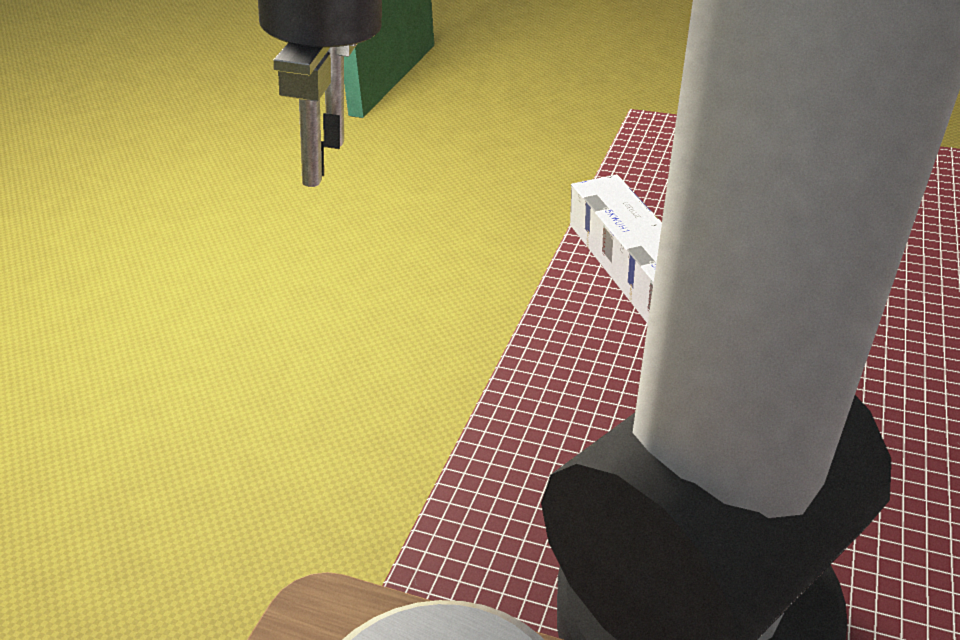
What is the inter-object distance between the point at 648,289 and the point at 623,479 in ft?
1.015

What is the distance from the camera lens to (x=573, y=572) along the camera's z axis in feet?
1.403

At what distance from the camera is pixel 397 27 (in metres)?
3.170

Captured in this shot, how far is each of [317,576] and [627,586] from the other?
0.424ft

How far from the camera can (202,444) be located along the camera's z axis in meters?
1.917

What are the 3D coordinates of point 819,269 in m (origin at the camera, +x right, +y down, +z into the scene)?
(0.103, -0.015, 0.289)

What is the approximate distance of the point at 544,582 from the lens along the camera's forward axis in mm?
502

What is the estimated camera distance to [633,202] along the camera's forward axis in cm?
72.6

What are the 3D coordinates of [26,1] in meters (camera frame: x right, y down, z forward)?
(-1.938, -1.361, 4.052)

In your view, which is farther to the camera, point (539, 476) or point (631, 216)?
point (631, 216)

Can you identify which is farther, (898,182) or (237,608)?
(237,608)

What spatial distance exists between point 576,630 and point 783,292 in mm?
217

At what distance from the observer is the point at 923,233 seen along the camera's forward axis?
750mm

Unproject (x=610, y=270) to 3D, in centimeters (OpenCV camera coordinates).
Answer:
(9.8, -3.7, 71.5)

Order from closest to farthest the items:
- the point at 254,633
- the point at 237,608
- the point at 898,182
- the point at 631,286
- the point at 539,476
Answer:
the point at 898,182 < the point at 254,633 < the point at 539,476 < the point at 631,286 < the point at 237,608

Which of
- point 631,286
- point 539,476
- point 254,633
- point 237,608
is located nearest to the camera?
point 254,633

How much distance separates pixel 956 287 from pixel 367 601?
0.520m

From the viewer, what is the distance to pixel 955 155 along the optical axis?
84.6 cm

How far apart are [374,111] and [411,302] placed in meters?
1.059

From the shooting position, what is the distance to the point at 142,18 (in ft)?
12.608

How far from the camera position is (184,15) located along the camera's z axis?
3.853m

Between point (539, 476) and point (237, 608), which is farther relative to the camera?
point (237, 608)

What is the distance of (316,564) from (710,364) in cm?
145.8
